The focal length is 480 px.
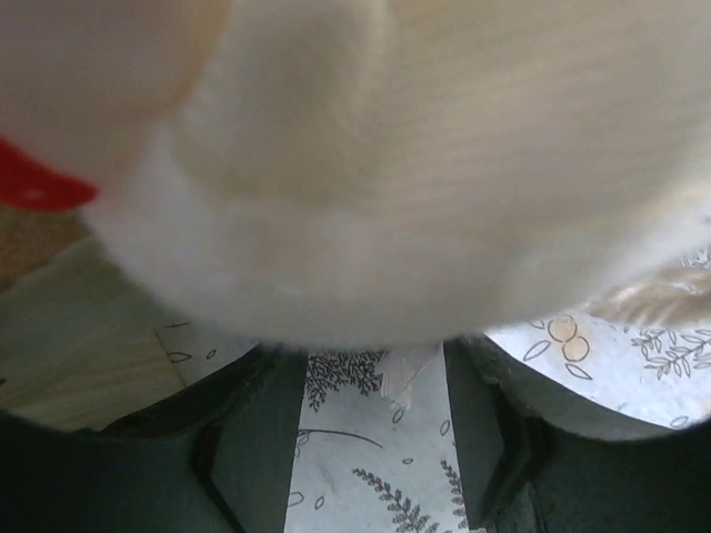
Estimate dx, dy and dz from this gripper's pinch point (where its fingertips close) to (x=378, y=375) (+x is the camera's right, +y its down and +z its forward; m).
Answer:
(0.000, 0.015, 0.007)

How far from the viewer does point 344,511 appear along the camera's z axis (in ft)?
0.496

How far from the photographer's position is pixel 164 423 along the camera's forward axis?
0.235 feet

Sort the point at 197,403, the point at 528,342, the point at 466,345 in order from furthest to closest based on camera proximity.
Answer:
the point at 528,342 → the point at 466,345 → the point at 197,403

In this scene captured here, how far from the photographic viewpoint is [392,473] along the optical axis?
15.2 cm

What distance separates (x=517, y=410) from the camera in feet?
0.246

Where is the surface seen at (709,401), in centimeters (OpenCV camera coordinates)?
(11.6, 4.4, 14.6)

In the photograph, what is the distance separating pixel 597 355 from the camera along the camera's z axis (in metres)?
0.151

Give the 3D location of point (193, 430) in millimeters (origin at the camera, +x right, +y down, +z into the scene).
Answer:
(-22, 22, 65)

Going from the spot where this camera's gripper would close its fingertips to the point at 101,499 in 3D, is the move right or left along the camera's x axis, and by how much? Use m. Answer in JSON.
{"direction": "left", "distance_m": 0.030}

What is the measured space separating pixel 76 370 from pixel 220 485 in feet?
0.414

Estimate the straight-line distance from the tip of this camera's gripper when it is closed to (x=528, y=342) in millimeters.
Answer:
50

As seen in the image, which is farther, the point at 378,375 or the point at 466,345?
the point at 378,375

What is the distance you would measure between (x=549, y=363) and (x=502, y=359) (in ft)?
0.178

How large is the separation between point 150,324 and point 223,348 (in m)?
0.026

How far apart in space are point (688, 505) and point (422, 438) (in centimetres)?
12.7

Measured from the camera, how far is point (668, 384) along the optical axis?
0.486 feet

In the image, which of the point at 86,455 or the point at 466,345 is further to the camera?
the point at 466,345

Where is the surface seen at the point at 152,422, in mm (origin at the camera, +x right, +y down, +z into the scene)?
(-30, 23, 73)

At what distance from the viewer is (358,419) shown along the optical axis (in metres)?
0.154

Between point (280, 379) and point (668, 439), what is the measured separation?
0.239 ft

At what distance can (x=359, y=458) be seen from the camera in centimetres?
15.3

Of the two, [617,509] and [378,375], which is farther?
[378,375]

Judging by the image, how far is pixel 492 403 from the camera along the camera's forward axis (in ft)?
0.262

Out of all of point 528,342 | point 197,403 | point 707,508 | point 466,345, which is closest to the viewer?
point 707,508

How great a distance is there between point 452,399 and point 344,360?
0.146 feet
